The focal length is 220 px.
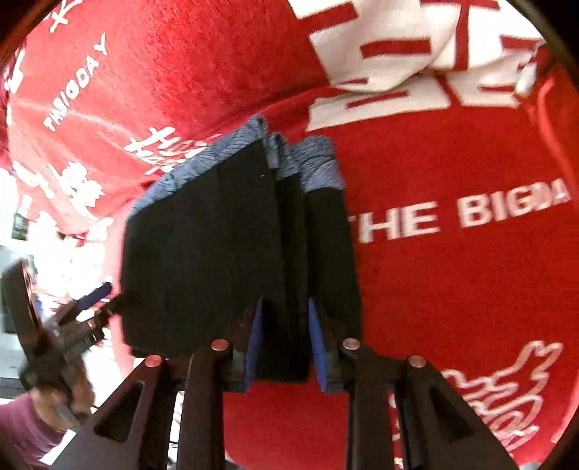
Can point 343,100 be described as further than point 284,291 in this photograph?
Yes

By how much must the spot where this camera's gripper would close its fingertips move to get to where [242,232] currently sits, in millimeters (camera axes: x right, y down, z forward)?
(-30, -46, 24)

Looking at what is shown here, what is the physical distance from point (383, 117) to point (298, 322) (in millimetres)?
208

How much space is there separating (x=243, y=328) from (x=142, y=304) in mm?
169

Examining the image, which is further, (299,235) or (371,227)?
(371,227)

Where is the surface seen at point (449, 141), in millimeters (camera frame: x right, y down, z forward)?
(152, -96, 146)

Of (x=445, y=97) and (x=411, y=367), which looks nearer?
(x=411, y=367)

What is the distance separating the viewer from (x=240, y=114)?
249mm

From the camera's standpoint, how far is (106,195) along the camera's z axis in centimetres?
41.3

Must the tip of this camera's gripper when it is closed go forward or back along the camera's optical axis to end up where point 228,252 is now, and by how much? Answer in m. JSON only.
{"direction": "forward", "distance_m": 0.027}

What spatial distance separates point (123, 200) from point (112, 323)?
0.967 feet

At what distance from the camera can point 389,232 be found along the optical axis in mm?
160

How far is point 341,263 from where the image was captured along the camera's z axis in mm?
142

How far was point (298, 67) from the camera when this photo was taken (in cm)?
17.4

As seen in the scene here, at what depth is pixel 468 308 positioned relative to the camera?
4.55 inches

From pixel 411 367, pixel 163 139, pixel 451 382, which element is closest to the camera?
pixel 411 367

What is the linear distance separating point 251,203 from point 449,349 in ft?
0.60

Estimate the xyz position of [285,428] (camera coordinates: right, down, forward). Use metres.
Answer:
(0.001, 0.173, 0.159)

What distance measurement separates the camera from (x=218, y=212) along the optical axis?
6.49 inches

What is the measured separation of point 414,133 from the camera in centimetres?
16.5

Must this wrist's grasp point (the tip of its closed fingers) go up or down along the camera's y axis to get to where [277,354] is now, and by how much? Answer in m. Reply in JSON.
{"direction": "down", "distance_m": 0.031}

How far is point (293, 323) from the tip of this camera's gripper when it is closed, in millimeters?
11

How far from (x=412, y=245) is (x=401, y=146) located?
95 mm

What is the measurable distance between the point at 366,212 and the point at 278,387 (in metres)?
0.17

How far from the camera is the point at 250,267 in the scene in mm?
147

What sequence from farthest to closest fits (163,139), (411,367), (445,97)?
1. (163,139)
2. (445,97)
3. (411,367)

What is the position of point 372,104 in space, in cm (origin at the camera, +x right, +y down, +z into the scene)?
(9.7, -15.6, 19.4)
